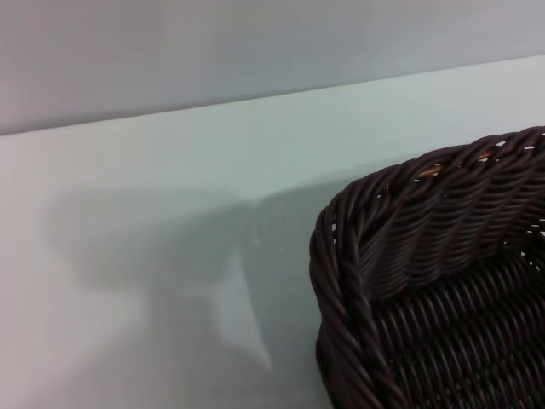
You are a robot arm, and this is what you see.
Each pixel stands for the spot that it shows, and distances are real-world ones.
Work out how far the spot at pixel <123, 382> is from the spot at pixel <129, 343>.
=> 24 mm.
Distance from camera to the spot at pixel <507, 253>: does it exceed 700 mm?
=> Nope.
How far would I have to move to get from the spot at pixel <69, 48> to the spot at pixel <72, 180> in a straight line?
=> 96 mm.
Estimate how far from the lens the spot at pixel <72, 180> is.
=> 394 mm.
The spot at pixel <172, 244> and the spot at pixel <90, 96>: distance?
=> 137 mm.
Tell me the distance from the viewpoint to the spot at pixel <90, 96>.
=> 411 mm.
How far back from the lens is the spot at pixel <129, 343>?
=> 348 mm.
